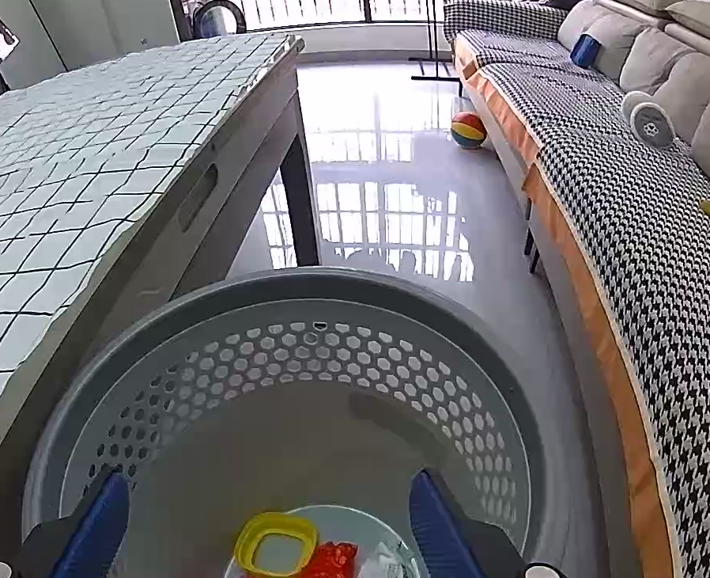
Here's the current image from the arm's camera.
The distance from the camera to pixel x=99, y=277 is 27 cm.
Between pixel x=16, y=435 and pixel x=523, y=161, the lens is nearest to pixel x=16, y=435.
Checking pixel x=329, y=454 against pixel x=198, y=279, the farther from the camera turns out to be pixel x=198, y=279.
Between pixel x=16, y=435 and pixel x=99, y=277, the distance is 11 cm.
